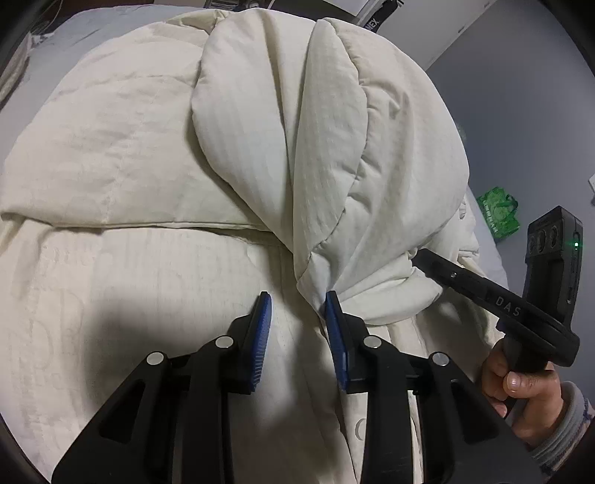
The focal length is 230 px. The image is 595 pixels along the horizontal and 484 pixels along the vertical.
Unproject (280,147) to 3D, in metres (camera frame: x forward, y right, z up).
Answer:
(0.111, -0.008, 0.050)

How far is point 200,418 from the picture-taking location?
43 millimetres

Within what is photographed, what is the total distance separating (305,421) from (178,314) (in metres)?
0.08

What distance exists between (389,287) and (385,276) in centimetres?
1.2

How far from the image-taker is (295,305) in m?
0.13

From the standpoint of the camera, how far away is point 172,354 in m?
0.08

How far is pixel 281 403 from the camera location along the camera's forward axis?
0.302 feet

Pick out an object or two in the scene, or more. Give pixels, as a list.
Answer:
- cream padded coat (130, 148)

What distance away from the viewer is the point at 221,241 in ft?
0.41

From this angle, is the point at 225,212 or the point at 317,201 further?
the point at 225,212

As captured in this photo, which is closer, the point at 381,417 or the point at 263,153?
the point at 381,417

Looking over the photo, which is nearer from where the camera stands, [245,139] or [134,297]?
[134,297]

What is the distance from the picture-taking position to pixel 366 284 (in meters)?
0.12

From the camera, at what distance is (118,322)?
0.248 ft

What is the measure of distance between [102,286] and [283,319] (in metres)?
0.10

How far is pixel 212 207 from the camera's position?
0.394ft

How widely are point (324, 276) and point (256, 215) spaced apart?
0.170 ft

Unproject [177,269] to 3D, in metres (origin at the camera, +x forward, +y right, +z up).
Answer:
(0.104, -0.060, -0.013)
